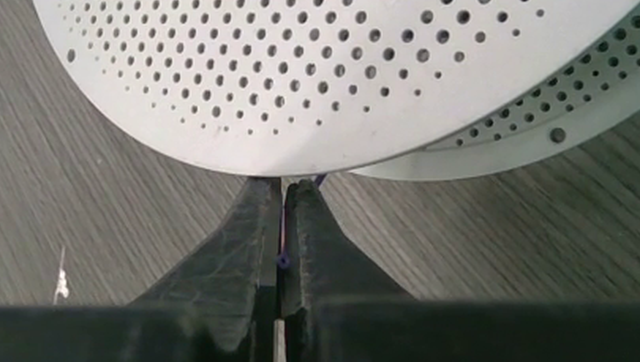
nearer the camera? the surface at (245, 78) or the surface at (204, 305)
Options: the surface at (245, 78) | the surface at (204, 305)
the surface at (204, 305)

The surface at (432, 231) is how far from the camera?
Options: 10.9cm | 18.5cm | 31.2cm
18.5cm

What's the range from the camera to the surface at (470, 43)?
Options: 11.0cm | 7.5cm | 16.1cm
11.0cm

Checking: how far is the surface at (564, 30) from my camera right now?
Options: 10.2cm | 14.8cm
10.2cm

